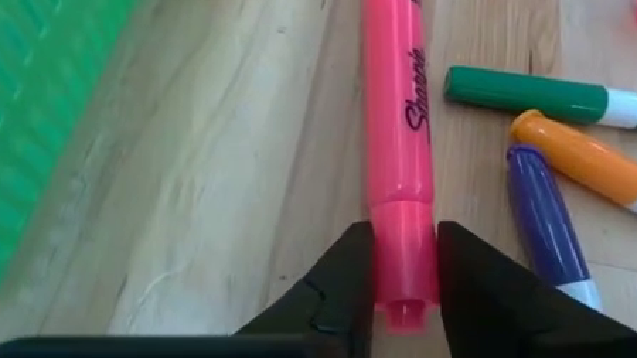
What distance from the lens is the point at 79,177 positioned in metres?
0.126

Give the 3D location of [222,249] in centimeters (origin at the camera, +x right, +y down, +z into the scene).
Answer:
(-2.4, 1.8, 11.9)

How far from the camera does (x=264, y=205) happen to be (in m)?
0.123

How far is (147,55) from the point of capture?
0.464ft

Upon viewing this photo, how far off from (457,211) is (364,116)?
0.125 feet

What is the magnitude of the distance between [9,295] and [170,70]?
7.0 cm

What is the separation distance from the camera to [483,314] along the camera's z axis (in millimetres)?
70

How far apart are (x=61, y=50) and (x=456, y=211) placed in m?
0.106

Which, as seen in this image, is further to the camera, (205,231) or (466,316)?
(205,231)

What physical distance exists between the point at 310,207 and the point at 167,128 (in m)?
0.046

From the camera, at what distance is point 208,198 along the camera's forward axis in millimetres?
124

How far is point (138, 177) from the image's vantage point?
12.6 cm

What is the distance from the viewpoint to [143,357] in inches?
1.45

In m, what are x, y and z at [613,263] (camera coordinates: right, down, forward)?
(0.080, 0.023, 0.116)

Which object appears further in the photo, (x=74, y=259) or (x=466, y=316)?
(x=74, y=259)

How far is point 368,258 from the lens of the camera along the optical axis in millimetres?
86

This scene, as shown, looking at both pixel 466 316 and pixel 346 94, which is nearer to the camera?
pixel 466 316
